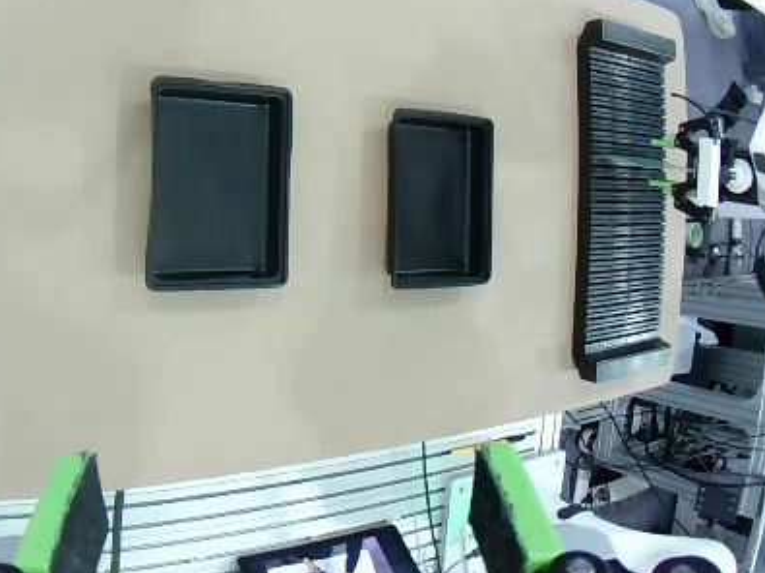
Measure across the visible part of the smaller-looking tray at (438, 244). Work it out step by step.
Real size ~ 19.0 cm
Edges: (438, 288), (442, 114)
Size in the image = sqrt((442 - 438)**2 + (288 - 114)**2) = 174 px
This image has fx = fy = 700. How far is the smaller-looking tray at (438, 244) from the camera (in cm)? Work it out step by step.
Distance = focal length * real size / size in the image = 700 * 19.0 / 174 = 76.4 cm
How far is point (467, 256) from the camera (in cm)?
78.9
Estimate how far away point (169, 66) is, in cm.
62.8
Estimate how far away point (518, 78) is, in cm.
81.1
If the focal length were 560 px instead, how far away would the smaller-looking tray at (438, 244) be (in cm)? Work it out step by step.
Distance = focal length * real size / size in the image = 560 * 19.0 / 174 = 61.1 cm
